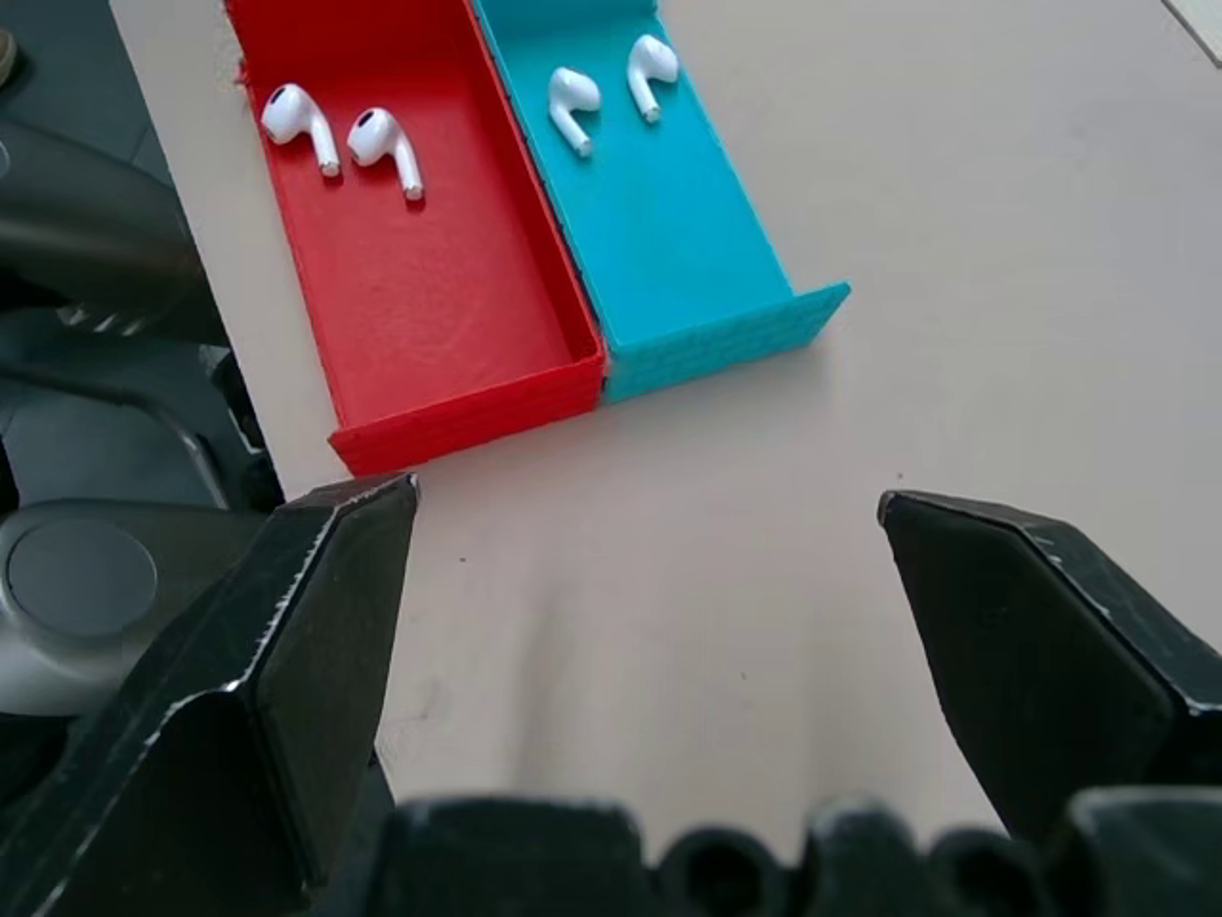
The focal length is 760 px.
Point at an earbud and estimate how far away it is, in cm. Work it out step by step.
Location: (652, 62)
Endpoints: (636, 103), (664, 42)
Apparent span = √((664 − 636)² + (103 − 42)²) = 67 px
Physical span ≈ 2.4 cm
Depth = focal length × physical span ÷ apparent span = 760 × 2.4 ÷ 67 = 27.2 cm
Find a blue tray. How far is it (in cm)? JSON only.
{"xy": [694, 297], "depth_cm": 23.8}
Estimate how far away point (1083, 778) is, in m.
0.065
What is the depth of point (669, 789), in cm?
19.2
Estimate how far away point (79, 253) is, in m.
0.399
